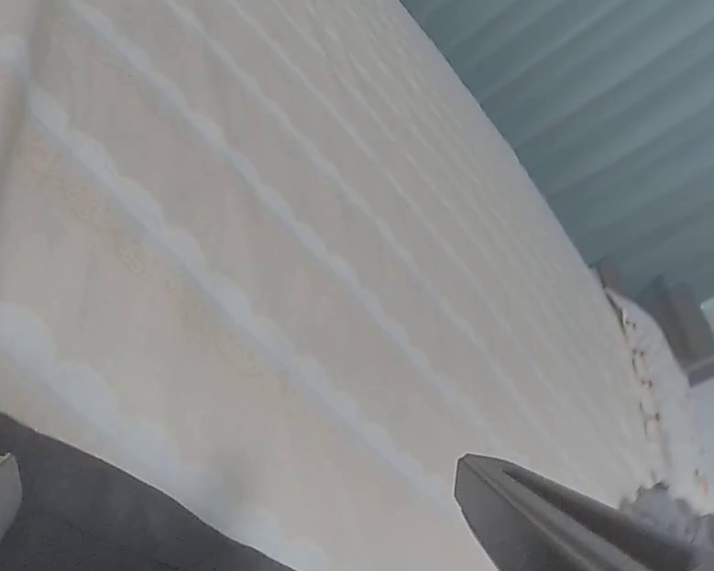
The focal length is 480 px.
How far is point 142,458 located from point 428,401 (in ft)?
0.68

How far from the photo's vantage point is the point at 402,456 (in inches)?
10.71

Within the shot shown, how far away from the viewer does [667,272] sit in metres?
1.76

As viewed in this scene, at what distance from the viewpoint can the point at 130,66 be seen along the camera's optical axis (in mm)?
213

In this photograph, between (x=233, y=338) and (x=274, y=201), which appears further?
(x=274, y=201)

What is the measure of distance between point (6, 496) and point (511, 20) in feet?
5.07

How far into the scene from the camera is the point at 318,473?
0.21 m

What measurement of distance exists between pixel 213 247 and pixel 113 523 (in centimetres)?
12.8

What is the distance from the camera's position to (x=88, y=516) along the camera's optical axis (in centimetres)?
11.9

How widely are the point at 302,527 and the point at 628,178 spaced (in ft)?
5.60

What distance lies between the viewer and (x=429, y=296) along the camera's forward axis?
383mm

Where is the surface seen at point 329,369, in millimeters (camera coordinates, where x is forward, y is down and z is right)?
(248, 44, -13)

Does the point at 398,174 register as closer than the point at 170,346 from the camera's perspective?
No

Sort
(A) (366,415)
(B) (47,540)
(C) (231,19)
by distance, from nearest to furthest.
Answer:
(B) (47,540), (A) (366,415), (C) (231,19)

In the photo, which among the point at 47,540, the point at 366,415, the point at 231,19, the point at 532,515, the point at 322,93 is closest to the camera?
the point at 532,515

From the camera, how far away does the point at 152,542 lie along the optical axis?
13.2cm

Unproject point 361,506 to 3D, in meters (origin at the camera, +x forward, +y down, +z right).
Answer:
(0.228, 0.108, 0.006)

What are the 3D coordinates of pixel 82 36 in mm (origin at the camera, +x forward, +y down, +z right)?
(191, -126, -133)

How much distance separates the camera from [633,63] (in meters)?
1.30

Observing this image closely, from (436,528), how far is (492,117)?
1430 millimetres

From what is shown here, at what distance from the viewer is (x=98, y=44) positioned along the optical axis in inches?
7.82

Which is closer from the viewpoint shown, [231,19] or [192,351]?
[192,351]

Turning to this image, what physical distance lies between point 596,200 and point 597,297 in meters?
0.55
